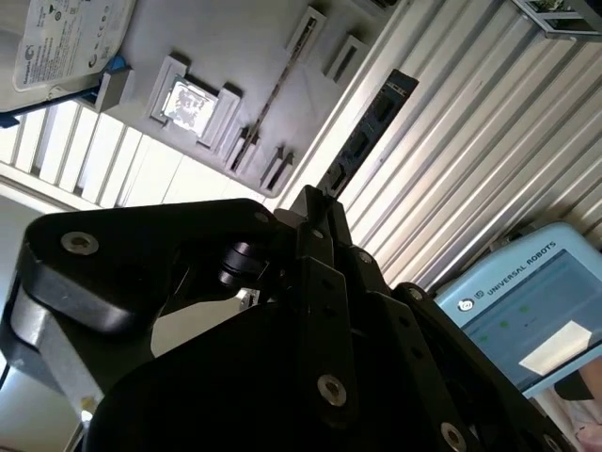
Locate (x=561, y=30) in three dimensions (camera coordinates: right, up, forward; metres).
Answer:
(0.194, 0.145, 0.274)

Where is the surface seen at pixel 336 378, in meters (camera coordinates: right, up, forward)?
(0.006, -0.027, 0.066)

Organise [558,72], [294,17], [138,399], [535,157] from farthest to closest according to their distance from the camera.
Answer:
1. [535,157]
2. [558,72]
3. [294,17]
4. [138,399]

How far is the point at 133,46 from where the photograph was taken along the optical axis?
0.292m

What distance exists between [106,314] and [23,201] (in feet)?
1.265

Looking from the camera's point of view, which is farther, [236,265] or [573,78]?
[573,78]

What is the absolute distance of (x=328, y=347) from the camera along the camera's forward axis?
0.236ft

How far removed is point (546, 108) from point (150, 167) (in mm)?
364

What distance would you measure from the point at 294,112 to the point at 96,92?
15.7cm

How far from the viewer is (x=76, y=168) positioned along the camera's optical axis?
349 mm

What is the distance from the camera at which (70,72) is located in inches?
9.31

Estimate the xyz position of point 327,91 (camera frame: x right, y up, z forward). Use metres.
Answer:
(0.024, 0.112, 0.313)

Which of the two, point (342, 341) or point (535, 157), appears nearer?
point (342, 341)

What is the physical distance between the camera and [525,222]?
38.5 centimetres

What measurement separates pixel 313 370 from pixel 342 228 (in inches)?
3.14

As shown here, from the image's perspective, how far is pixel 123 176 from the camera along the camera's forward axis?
1.162 feet

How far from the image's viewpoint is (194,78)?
0.305m

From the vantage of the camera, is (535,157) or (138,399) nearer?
(138,399)

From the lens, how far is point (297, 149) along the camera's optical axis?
0.338 meters

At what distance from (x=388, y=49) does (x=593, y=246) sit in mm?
283

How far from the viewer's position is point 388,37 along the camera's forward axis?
0.298 m

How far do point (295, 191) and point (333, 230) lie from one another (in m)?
0.231

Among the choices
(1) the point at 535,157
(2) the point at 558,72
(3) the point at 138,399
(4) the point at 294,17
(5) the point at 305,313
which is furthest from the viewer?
(1) the point at 535,157
